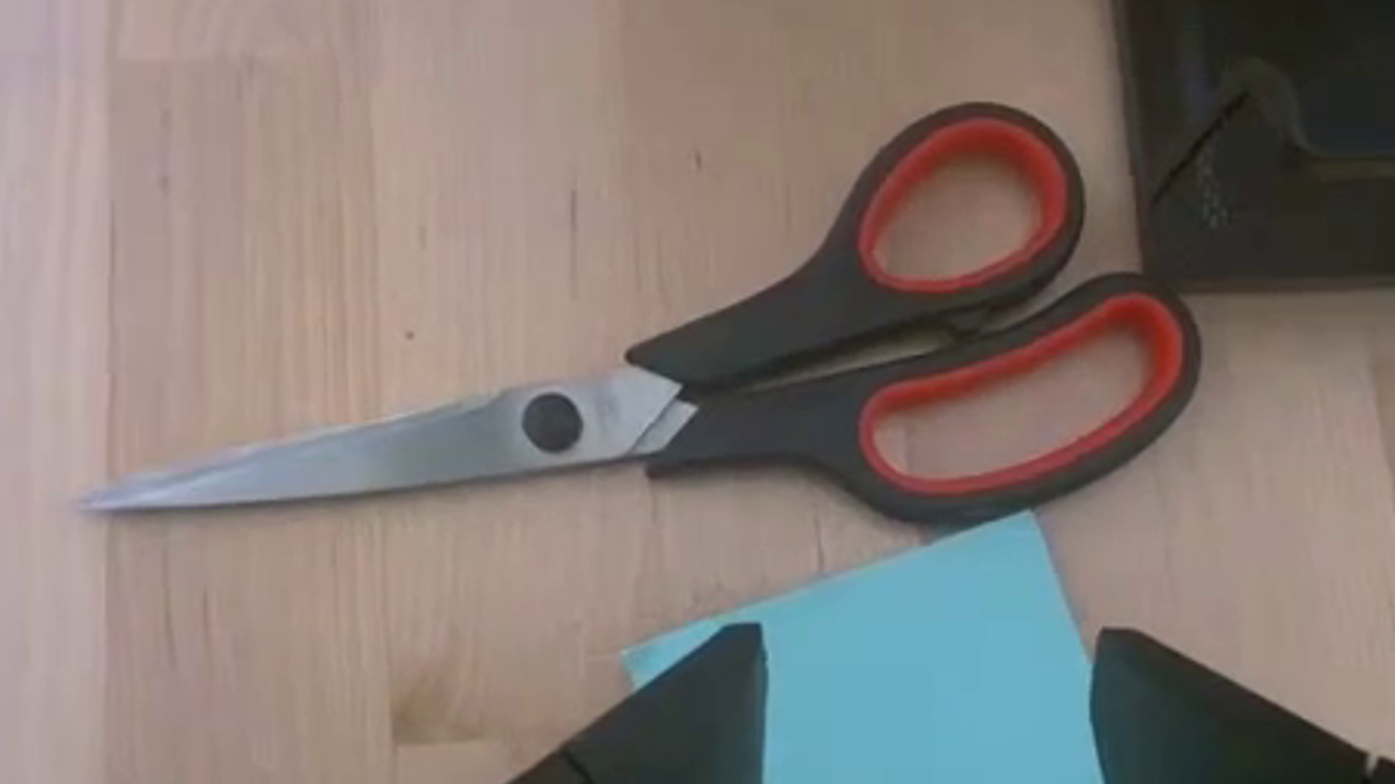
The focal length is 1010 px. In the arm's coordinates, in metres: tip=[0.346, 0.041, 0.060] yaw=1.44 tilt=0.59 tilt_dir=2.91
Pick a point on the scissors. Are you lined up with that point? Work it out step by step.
Scissors: at (742, 347)
Where the gripper would land: (869, 722)
Error right in the image ≈ -0.023 m
Error up in the image ≈ 0.065 m
Image right, in the arm's axes = (cos(yaw), sin(yaw)) = (cos(1.44), sin(1.44)) = (0.130, 0.991)
Image up, in the arm's axes = (-sin(yaw), cos(yaw)) = (-0.991, 0.130)
Move = error right × image right + error up × image up = -0.023 × (0.130, 0.991) + 0.065 × (-0.991, 0.130) = (-0.067, -0.014) m
New position = tip + move = (0.346, 0.041) + (-0.067, -0.014) = (0.279, 0.027) m
Length of the move = √((-0.067)² + (-0.014)²) = 0.068 m
Lined up (within 0.02 m)? 0.068 ≥ 0.02, so no
